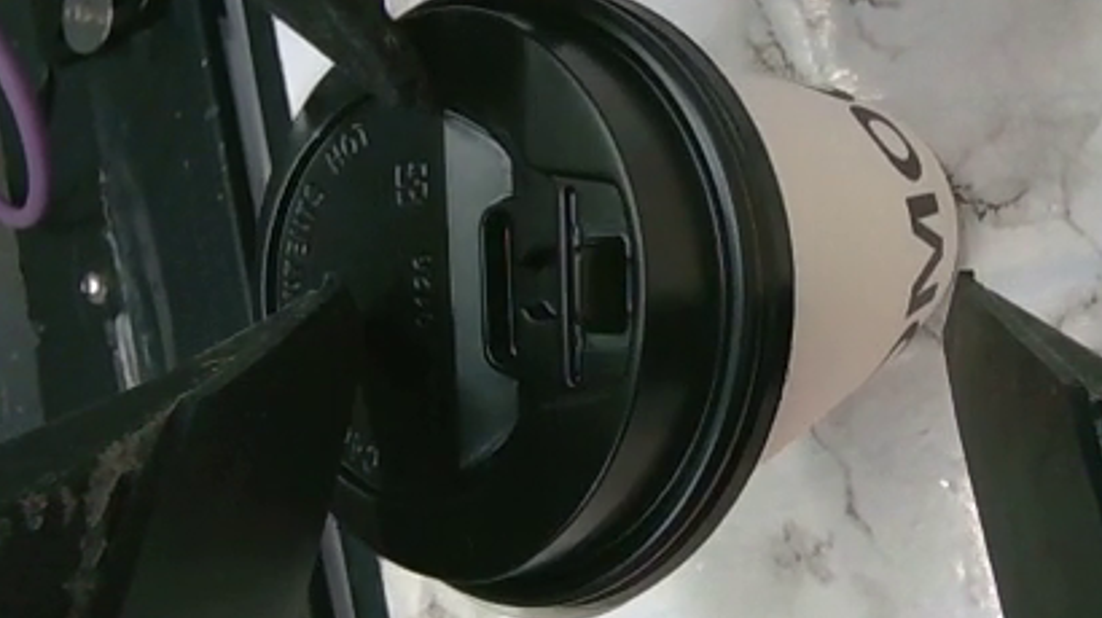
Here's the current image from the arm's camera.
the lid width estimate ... 6 cm
